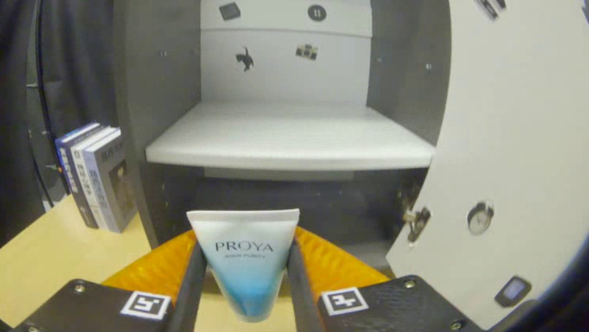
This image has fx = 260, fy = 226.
The vector from the light wooden table at [51, 266] to the white back panel at [284, 64] has a length of 28.1 inches.
The distance from the camera to the white back panel at [284, 64] is 18.7 inches.
Seen from the camera, of the point at [100, 0] and the light wooden table at [51, 266] the further one is the point at [100, 0].
